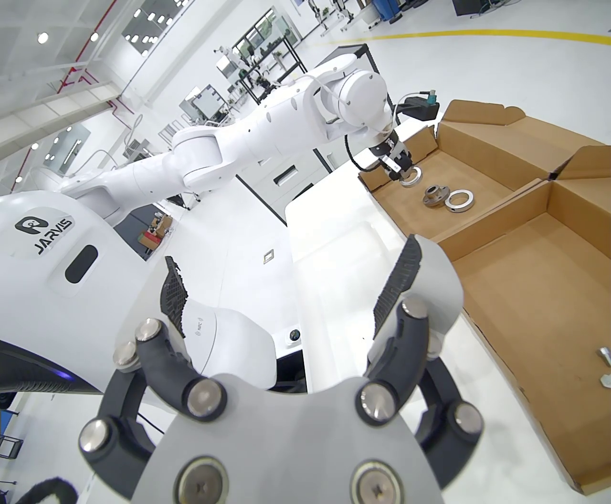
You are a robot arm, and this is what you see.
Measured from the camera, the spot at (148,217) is 5.26 m away.
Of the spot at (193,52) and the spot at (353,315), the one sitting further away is the spot at (193,52).
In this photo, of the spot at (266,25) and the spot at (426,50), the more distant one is the spot at (266,25).
